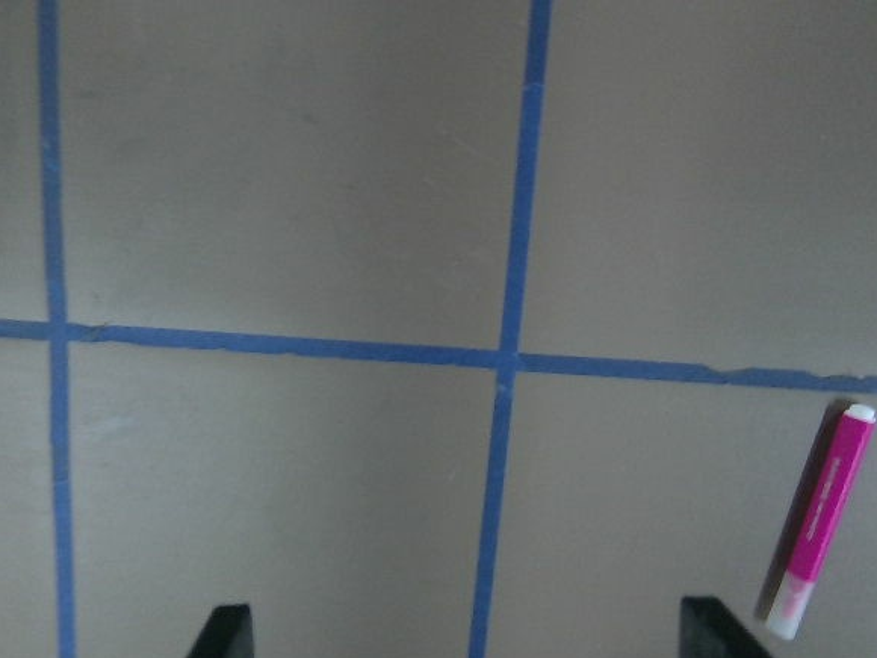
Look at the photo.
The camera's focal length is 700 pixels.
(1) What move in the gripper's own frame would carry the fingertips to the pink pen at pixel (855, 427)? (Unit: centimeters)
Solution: right: 21.7 / up: 0.2 / forward: 20.4
